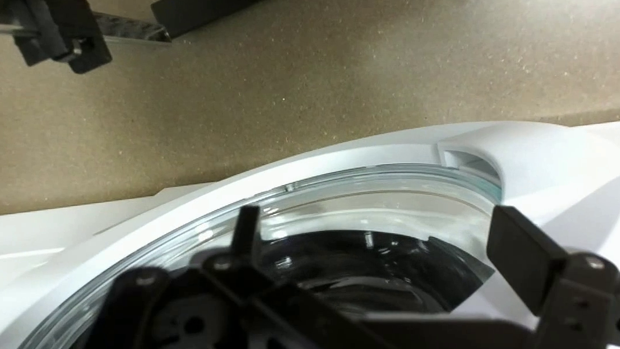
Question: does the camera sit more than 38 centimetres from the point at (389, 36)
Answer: yes

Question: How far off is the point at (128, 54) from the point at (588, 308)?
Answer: 93.4 centimetres

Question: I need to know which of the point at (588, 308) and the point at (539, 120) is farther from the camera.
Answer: the point at (539, 120)

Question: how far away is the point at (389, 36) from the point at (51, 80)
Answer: 72.3 centimetres

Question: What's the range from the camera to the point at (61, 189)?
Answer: 97.0 centimetres

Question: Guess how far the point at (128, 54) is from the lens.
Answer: 87.0 centimetres

